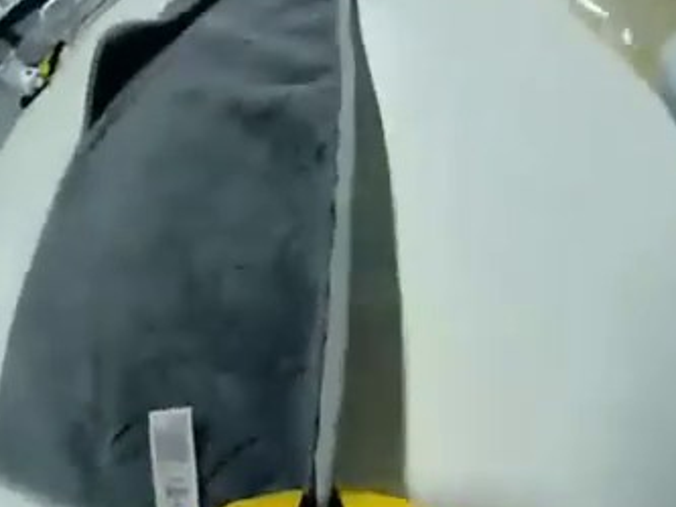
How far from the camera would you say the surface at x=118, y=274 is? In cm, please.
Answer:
23.5 cm
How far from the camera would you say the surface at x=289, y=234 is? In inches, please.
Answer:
6.8 in
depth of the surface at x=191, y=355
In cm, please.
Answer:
16.5 cm
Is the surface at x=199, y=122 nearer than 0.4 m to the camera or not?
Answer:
yes
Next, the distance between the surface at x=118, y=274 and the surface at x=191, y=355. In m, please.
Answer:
0.104 m
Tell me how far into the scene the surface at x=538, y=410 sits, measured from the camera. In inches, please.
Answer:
4.4 in
